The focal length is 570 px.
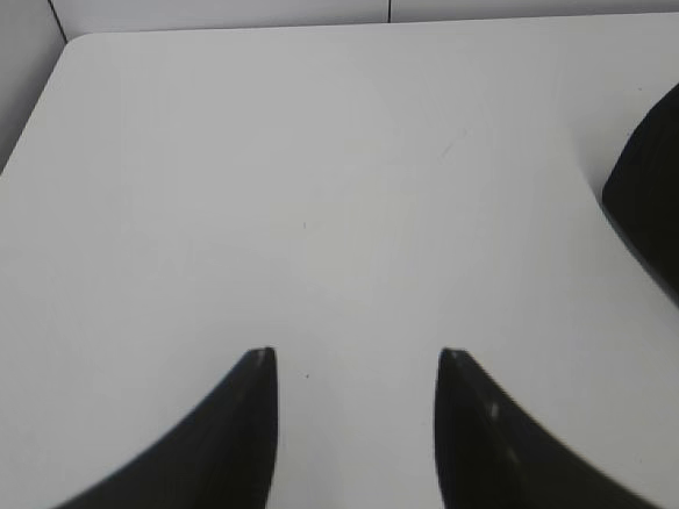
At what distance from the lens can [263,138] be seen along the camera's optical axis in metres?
0.508

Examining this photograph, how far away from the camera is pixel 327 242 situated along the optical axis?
0.431 metres

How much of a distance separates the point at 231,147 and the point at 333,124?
0.094 meters

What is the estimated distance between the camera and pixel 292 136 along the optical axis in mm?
511

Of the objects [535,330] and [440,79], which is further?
[440,79]

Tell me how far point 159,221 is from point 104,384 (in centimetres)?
13.7

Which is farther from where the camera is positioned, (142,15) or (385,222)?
(142,15)

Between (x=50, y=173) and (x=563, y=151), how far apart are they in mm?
436

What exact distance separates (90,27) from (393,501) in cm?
57.3

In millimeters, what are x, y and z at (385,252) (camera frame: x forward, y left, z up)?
(425, -34, 1)

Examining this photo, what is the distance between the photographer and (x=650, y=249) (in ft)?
1.416

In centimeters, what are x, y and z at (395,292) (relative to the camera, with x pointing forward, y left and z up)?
(40.2, -4.0, -2.7)

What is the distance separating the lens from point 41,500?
31.4 centimetres

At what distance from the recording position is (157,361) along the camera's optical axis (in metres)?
0.365

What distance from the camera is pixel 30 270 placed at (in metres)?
0.412

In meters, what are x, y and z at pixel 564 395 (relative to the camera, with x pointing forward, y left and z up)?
(0.356, -0.139, -0.087)

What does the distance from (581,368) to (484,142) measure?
0.735ft

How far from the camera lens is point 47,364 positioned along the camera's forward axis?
0.364 m

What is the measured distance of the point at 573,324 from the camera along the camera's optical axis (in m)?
0.387

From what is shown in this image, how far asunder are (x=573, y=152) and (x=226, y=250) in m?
0.310

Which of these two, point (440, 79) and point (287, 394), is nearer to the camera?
point (287, 394)
